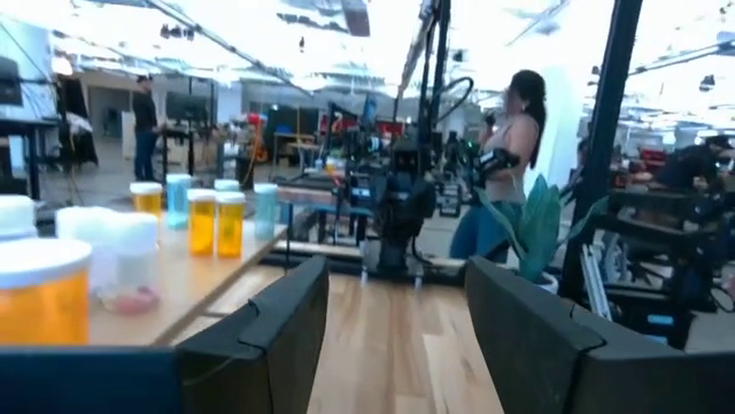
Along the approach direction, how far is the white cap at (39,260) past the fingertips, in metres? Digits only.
0.038
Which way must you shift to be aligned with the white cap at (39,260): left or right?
left
